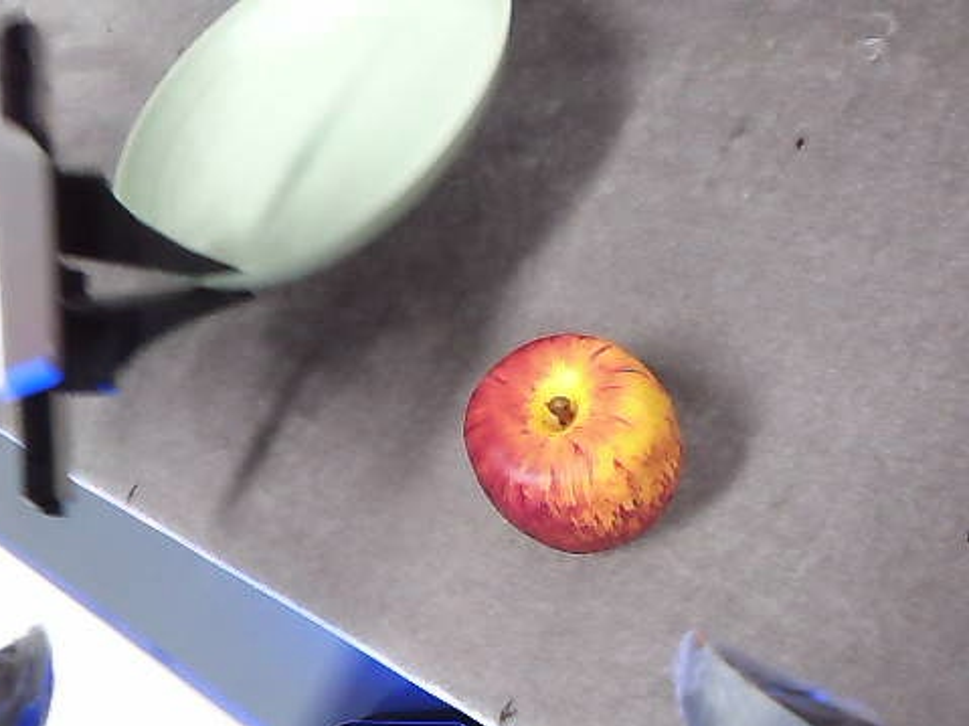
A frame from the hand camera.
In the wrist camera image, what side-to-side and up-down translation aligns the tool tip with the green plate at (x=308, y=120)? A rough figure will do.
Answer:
28 millimeters left, 76 millimeters up
